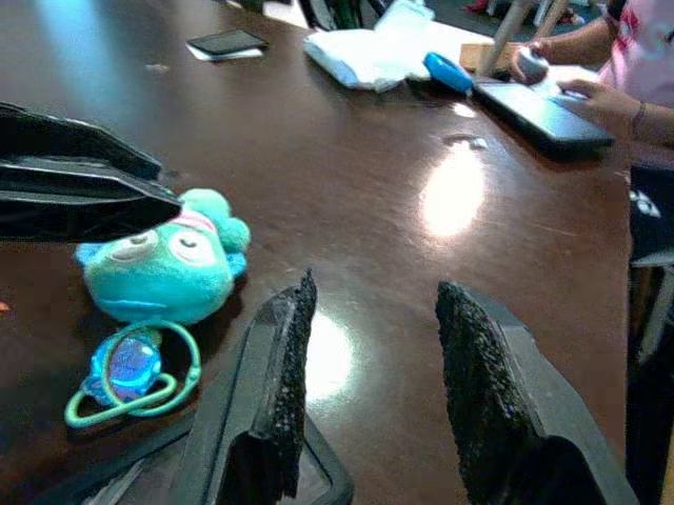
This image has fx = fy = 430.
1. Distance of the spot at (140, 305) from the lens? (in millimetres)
about 180 mm
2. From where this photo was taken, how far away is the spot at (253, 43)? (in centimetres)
about 53.9 cm
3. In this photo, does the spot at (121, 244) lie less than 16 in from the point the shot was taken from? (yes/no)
yes
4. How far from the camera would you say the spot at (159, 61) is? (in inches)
about 18.3 in
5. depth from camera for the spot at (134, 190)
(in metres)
about 0.147 m
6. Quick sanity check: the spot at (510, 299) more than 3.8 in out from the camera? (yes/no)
yes
